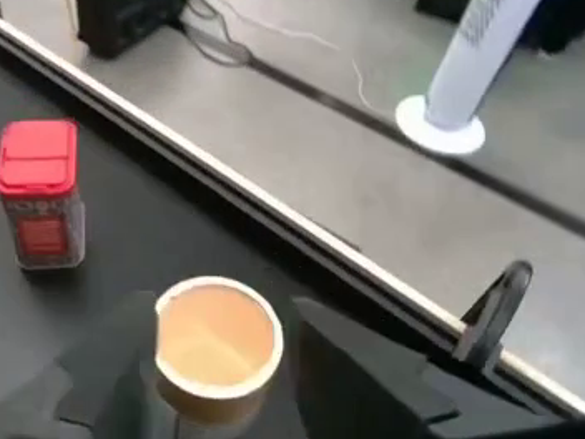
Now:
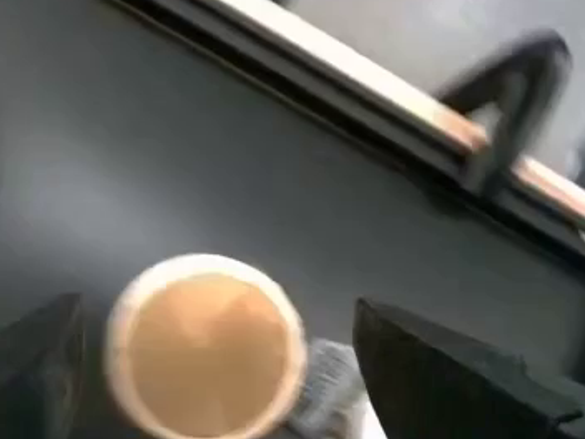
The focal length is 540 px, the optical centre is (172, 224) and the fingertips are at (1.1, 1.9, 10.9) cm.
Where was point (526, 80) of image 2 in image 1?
[501, 290]
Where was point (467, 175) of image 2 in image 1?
[457, 349]
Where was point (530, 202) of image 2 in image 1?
[505, 376]
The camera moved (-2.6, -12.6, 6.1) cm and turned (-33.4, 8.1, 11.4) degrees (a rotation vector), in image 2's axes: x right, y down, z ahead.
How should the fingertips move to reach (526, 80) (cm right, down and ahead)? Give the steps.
Same point in image 1: (501, 290)
Lens distortion: small
Corrected for the turn = (501, 290) rotated by (33.4, -8.1, -11.4) degrees = (414, -103)
Parallax in y = -103 - 80 = -183 px
Pixels from centre = -103 - 224 = -327 px
Depth = (focal length * move down - pixels from centre * move ahead) / parallax = (540 * (-12.6) - (-327) * 6.1) / (-183) = (-6804 - (-1994.7)) / (-183) = -4809.3 / (-183) = 26.3 cm
Right of the camera ~ 17.5 cm
Down from the camera ~ -7.1 cm
Offset = (right, down, depth) - fingertips = (17.5, -7.1, 26.3) - (1.1, 1.9, 10.9) = (16.4, -9.0, 15.4) cm
Would closing now pinch that exact spot? no
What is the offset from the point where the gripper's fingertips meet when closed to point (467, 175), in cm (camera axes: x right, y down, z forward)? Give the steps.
Same point in image 1: (457, 349)
Lens distortion: small
Corrected for the turn = (457, 349) rotated by (33.4, -8.1, -11.4) degrees = (366, -26)
Parallax in y = -26 - 175 = -201 px
Pixels from centre = -26 - 224 = -250 px
Depth = (focal length * move down - pixels from centre * move ahead) / parallax = (540 * (-12.6) - (-250) * 6.1) / (-201) = (-6804 - (-1525)) / (-201) = -5279 / (-201) = 26.3 cm
Right of the camera = (x - centre x) * depth / focal length = (467 - 172) * 26.3 / 540 = 14.4 cm
Down from the camera = (y - centre y) * depth / focal length = (175 - 224) * 26.3 / 540 = -2.4 cm
Offset = (right, down, depth) - fingertips = (14.4, -2.4, 26.3) - (1.1, 1.9, 10.9) = (13.3, -4.3, 15.4) cm
Would closing now pinch that exact spot? no
